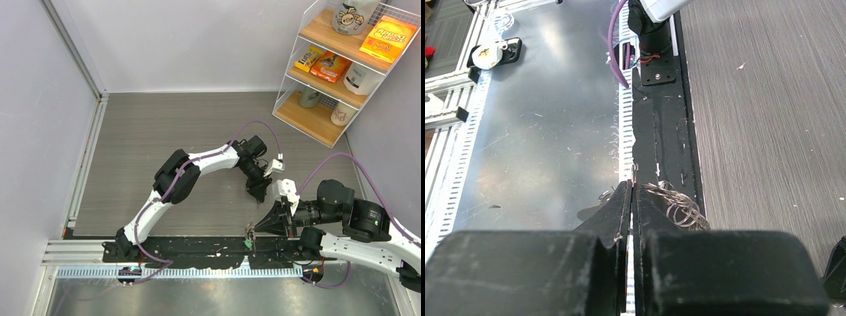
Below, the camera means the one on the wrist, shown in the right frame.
Operator: Of the two, the shiny metal sheet near (x=543, y=132) and pixel (x=790, y=228), which one is farther back?
Robot: The shiny metal sheet near (x=543, y=132)
Operator: Guess how far pixel (x=708, y=117) is from the lens. Answer in cm. Round it.
Robot: 46 cm
Operator: delta depth pixel (x=441, y=164) vs pixel (x=591, y=169)? Answer in cm. Round it.
Robot: 10 cm
Operator: Tell me the distance from the viewpoint to pixel (x=629, y=111). Answer in cm. Round it.
Robot: 50 cm
Operator: What's the spatial distance between pixel (x=629, y=111) and pixel (x=701, y=63)? Answer in cm. Round it.
Robot: 17 cm
Operator: In the actual world, the shiny metal sheet near (x=543, y=132) is how far from pixel (x=591, y=169)? Answer in cm. Round it.
Robot: 15 cm
